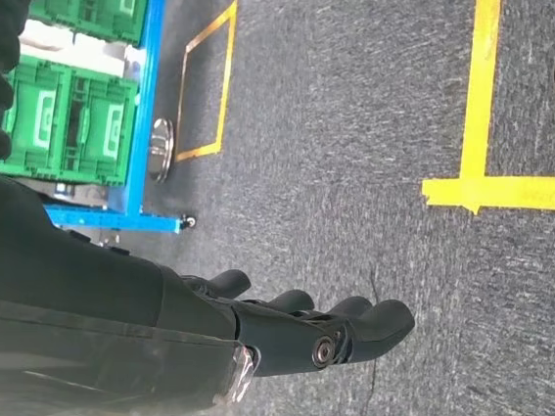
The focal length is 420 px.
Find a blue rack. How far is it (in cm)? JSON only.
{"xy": [121, 217], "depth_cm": 107.0}
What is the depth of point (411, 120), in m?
0.528
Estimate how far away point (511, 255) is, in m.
0.406
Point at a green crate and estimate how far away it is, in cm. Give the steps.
Position in the image: (35, 117)
Edges: (27, 176), (42, 60)
Apparent span = sqrt((42 - 27)^2 + (176 - 60)^2) = 117 px
Physical span: about 27.1 cm
Distance = focal length * physical span / apparent span = 420 * 27.1 / 117 = 97.3 cm
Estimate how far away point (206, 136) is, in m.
1.103
